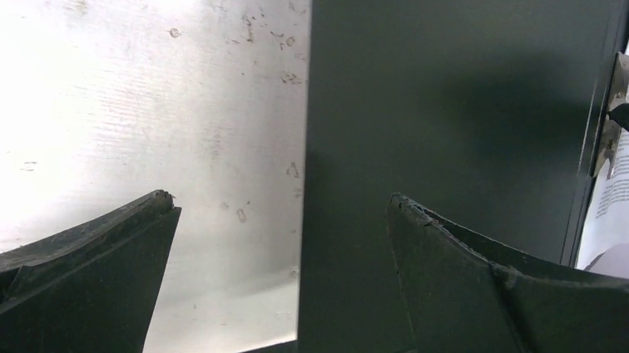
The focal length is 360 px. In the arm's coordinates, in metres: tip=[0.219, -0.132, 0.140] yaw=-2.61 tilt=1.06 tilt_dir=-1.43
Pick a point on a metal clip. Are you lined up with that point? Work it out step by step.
Metal clip: pixel (609, 125)
Spot straight below the gripper: (181, 189)
Gap right in the picture ≈ 0.279 m
Gap up in the picture ≈ 0.053 m
Picture right, in the arm's axes = (cos(yaw), sin(yaw)) = (cos(-2.61), sin(-2.61)) = (-0.862, -0.507)
Picture up, in the arm's axes = (-sin(yaw), cos(yaw)) = (0.507, -0.862)
Move = gap right × picture right + gap up × picture up = 0.279 × (-0.862, -0.507) + 0.053 × (0.507, -0.862) = (-0.214, -0.187) m
Goal = tip + move = (0.219, -0.132) + (-0.214, -0.187) = (0.005, -0.319) m
Distance to move = √((-0.214)² + (-0.187)²) = 0.284 m
Lined up (within 0.02 m)? 0.284 ≥ 0.02, so no
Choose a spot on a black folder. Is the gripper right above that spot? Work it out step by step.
Black folder: pixel (456, 79)
Spot straight below the gripper: (181, 189)
Gap right in the picture ≈ 0.107 m
Gap up in the picture ≈ 0.065 m
Picture right, in the arm's axes = (cos(yaw), sin(yaw)) = (cos(-2.61), sin(-2.61)) = (-0.862, -0.507)
Picture up, in the arm's axes = (-sin(yaw), cos(yaw)) = (0.507, -0.862)
Move = gap right × picture right + gap up × picture up = 0.107 × (-0.862, -0.507) + 0.065 × (0.507, -0.862) = (-0.059, -0.110) m
Goal = tip + move = (0.219, -0.132) + (-0.059, -0.110) = (0.160, -0.242) m
Distance to move = √((-0.059)² + (-0.110)²) = 0.125 m
Lined up (within 0.02 m)? 0.125 ≥ 0.02, so no
